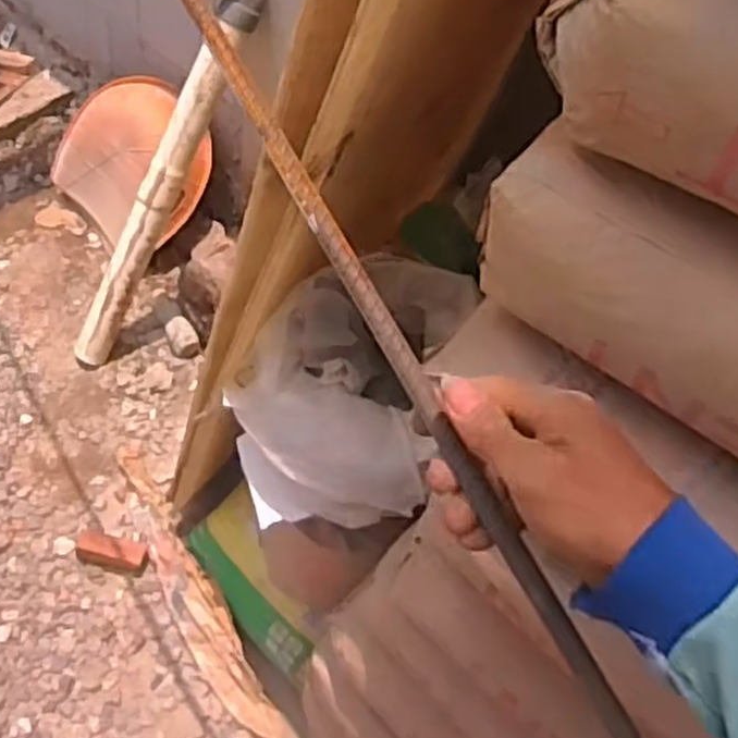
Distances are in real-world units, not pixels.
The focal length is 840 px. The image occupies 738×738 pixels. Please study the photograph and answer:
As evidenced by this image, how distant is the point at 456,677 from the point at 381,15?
0.635 m

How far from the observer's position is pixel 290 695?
1.469 m

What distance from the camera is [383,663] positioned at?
1.033 meters

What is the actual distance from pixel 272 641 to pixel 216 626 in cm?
11.5

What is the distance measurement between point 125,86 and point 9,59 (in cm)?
78.1

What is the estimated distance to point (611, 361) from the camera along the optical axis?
557mm

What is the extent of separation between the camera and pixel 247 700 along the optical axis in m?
1.465

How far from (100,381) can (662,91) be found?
1568 millimetres

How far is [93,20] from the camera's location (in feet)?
7.043

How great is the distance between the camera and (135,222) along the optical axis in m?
1.680

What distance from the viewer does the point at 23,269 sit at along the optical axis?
200.7 cm

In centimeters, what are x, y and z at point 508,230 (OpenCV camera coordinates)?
(8.4, -9.1, 55.0)

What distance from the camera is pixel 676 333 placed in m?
0.518

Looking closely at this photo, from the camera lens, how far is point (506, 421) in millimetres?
427

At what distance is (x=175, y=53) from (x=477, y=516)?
1.771m

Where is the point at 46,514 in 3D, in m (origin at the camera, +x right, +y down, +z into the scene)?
(-0.642, 0.286, 1.624)

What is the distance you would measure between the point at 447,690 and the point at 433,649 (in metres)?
0.065

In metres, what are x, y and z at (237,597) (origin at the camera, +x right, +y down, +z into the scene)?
(-0.234, 0.379, 1.481)
